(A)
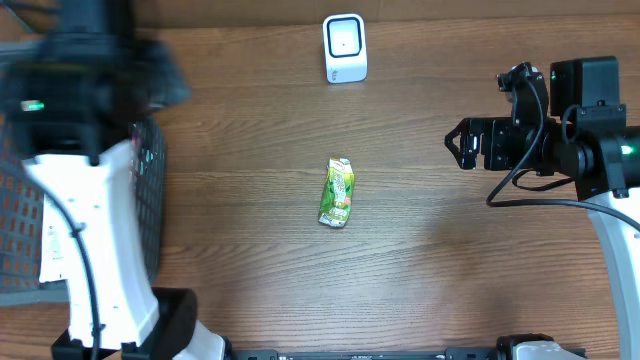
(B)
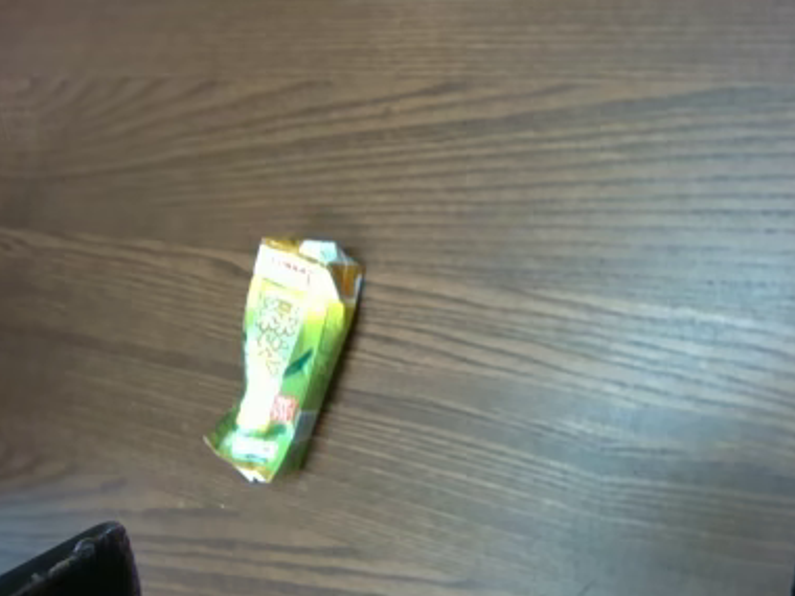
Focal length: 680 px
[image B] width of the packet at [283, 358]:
2.1 in
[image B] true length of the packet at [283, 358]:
5.6 in
